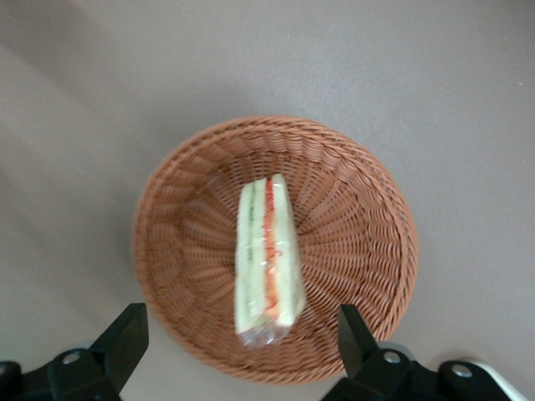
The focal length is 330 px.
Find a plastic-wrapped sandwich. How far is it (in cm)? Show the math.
Location: (267, 258)
Endpoints: (270, 177), (270, 343)
Apparent span = 343 - 177 = 166 px
True span ≈ 15.4 cm
Depth = focal length × true span / apparent span = 330 × 15.4 / 166 = 30.6 cm
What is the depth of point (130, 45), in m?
0.346
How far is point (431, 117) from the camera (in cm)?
32.9
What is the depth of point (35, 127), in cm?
37.9
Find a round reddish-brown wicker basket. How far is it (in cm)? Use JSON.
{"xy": [359, 216], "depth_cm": 34.9}
